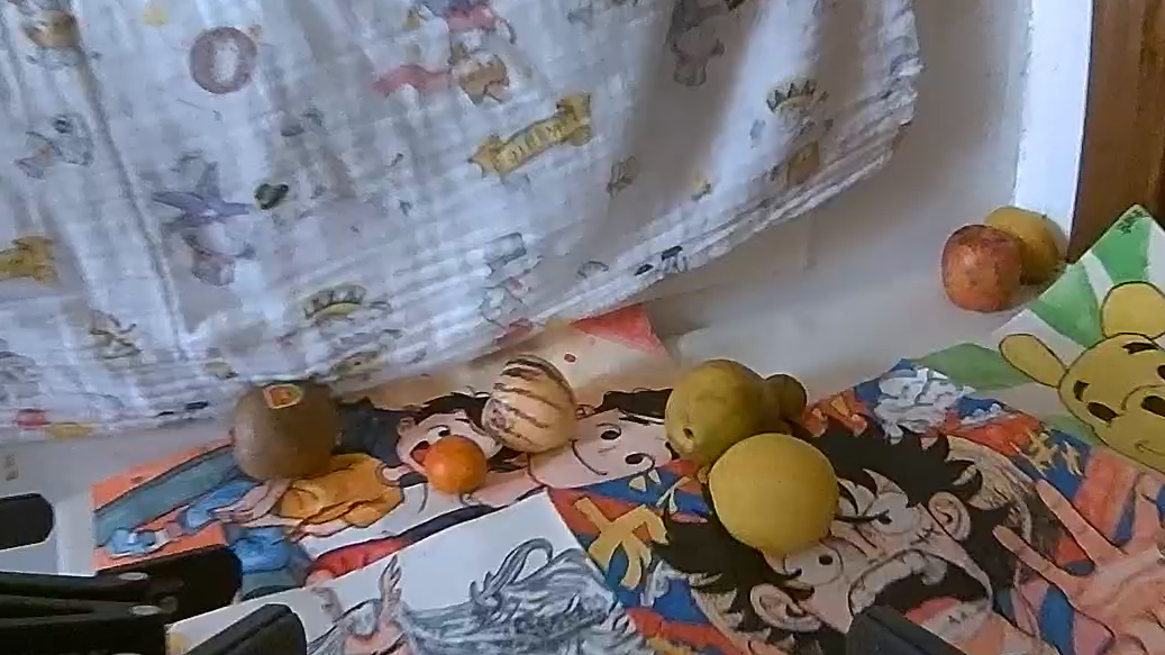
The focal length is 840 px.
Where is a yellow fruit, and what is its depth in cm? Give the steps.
Pixel: (775, 496)
Endpoints: (741, 442), (810, 545)
Span in pixels = sqrt((810 - 741)^2 + (545 - 442)^2) = 124 px
True span: about 5.8 cm
Distance from the camera = focal length * true span / span in pixels = 840 * 5.8 / 124 = 39.3 cm
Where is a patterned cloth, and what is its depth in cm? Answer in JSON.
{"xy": [145, 24], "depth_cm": 34.6}
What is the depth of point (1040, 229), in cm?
58.5
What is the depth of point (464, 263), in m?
0.47
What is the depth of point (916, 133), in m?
0.58
